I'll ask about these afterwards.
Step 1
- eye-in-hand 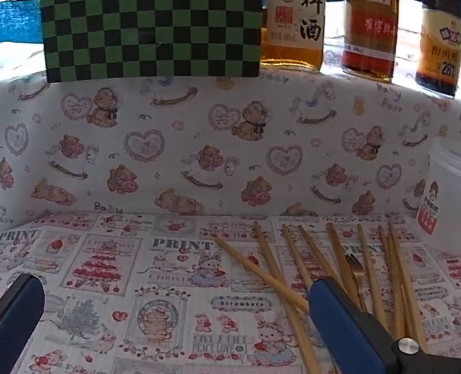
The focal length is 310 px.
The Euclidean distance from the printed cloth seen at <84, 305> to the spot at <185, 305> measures 0.073 m.
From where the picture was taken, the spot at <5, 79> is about 0.229 m away.
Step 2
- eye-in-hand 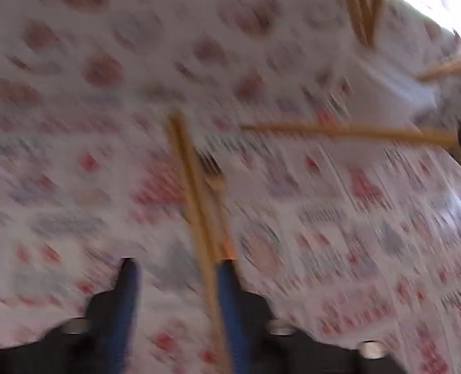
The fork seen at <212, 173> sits 0.217 m from the camera.
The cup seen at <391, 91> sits 0.205 m from the camera.
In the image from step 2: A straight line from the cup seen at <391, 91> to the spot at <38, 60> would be 0.259 m long.
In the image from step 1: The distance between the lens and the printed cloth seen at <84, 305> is 0.195 m.
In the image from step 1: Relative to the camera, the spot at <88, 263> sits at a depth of 0.236 m.
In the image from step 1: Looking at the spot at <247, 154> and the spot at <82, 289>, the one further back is the spot at <247, 154>.
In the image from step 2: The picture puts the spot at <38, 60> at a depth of 0.183 m.
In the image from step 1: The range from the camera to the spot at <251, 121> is 0.276 m.
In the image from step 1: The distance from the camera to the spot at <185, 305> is 0.210 m.
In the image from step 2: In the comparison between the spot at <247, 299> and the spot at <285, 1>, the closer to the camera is the spot at <247, 299>.
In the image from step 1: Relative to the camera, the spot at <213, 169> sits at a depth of 0.293 m.
